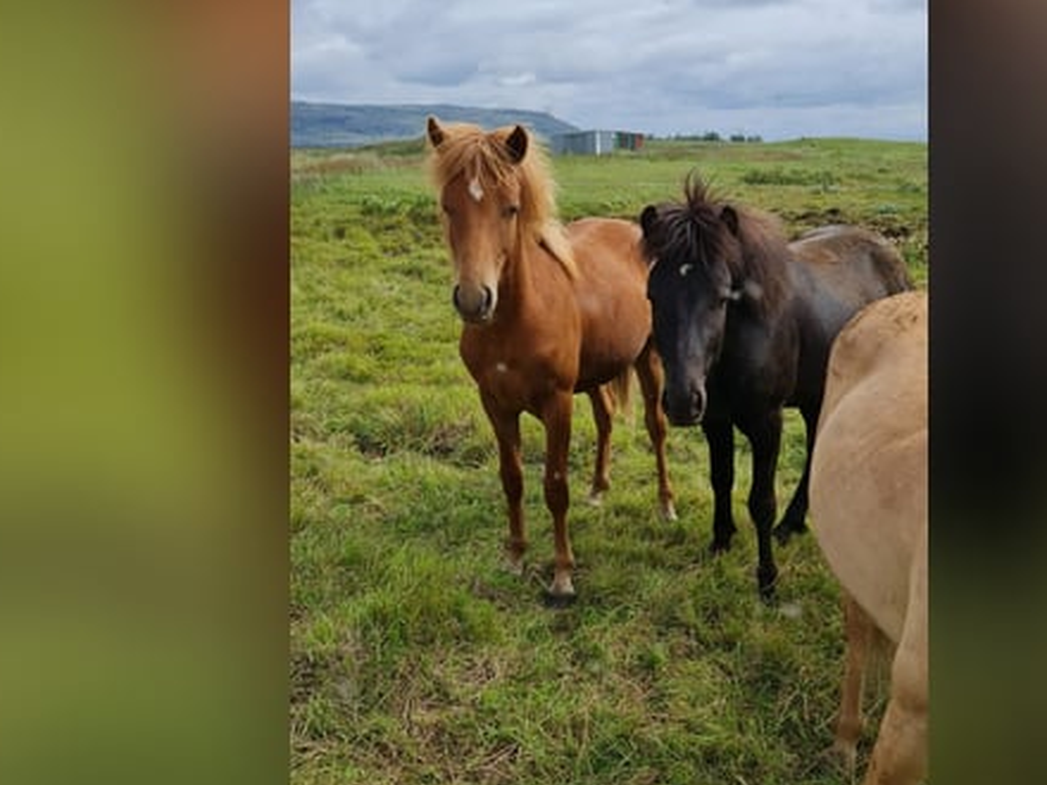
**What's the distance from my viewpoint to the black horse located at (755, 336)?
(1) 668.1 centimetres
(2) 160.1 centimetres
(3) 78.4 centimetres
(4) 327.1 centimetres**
(4) 327.1 centimetres

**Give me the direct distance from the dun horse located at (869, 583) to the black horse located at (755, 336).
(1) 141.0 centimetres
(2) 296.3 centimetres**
(1) 141.0 centimetres

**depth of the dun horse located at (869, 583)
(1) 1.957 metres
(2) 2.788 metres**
(1) 1.957 metres

